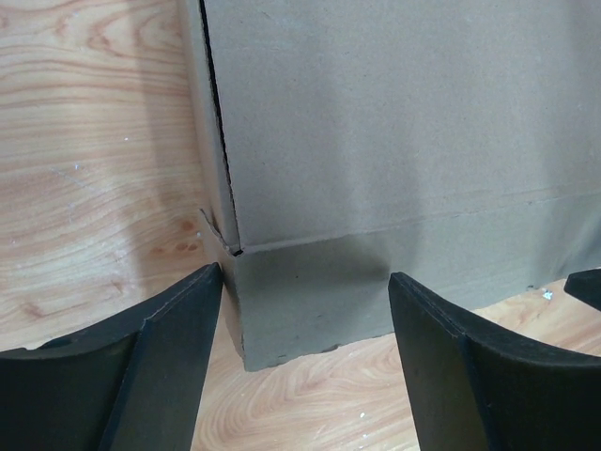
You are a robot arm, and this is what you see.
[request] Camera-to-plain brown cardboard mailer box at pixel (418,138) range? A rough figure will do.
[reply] Estimated at 0.15m.
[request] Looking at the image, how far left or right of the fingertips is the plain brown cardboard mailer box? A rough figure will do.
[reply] That's 0.04m right.
